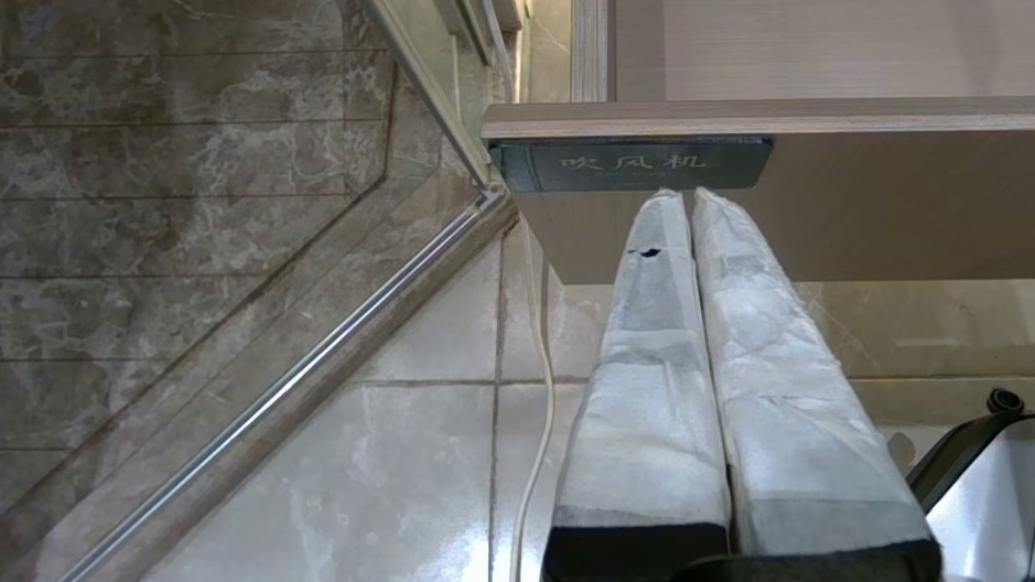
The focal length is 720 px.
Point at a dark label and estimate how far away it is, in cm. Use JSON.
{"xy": [635, 162], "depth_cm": 22.1}
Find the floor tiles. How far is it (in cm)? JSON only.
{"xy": [358, 461], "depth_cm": 50.8}
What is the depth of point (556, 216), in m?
0.264
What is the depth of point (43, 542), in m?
0.481
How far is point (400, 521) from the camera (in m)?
0.496
